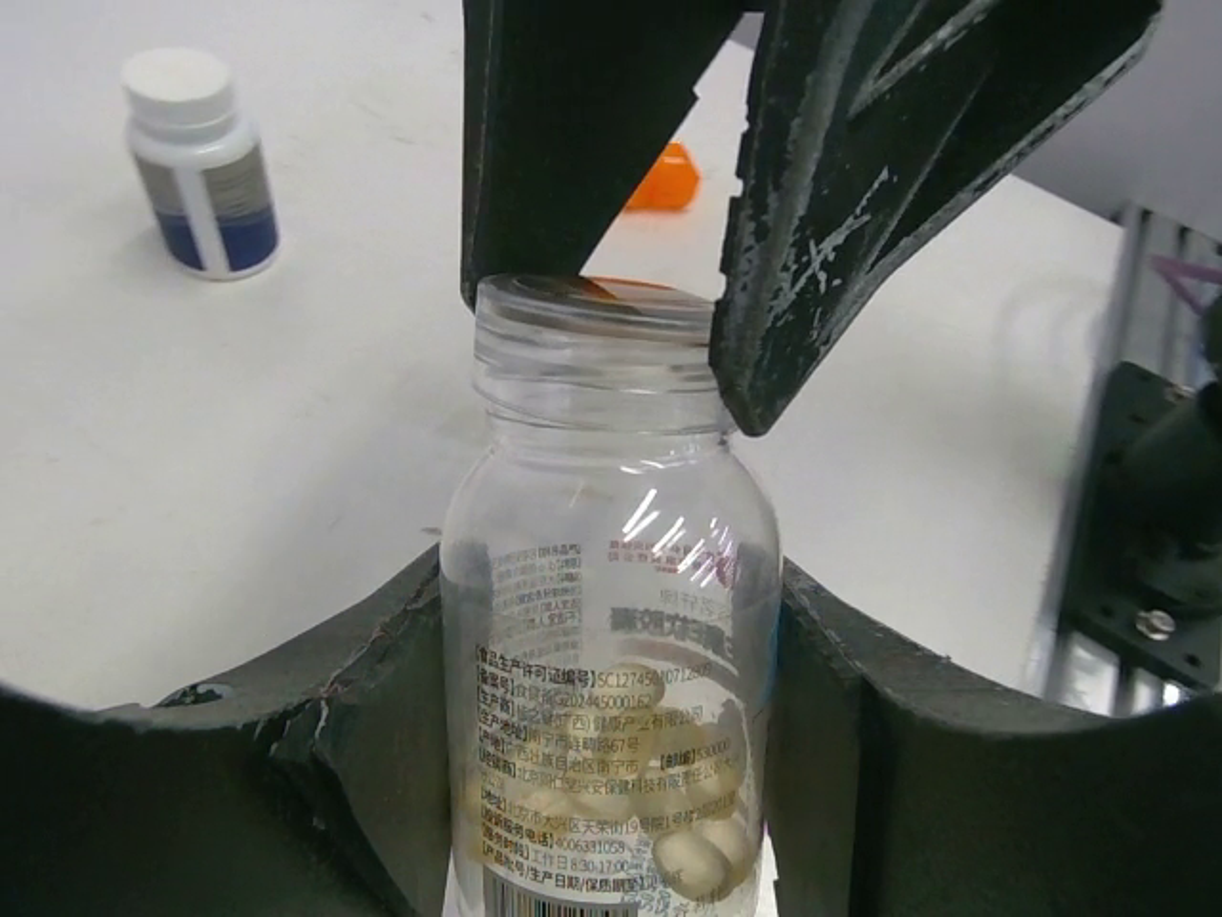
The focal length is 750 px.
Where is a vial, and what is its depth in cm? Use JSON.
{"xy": [197, 151], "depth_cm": 30.1}
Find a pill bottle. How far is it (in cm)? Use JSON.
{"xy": [613, 545], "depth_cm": 9.4}
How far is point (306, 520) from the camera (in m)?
0.291
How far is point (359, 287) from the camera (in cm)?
36.7
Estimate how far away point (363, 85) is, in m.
0.464
